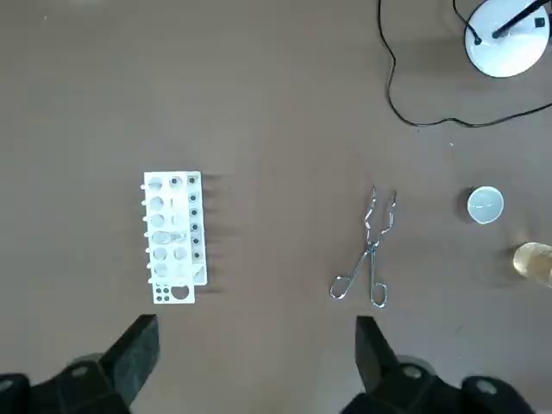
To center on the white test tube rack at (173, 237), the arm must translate left.
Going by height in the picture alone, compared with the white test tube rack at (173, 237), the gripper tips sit lower.
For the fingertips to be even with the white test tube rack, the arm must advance 396 millimetres.
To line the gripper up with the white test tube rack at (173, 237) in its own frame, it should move 171 millimetres to the left and 43 millimetres down.
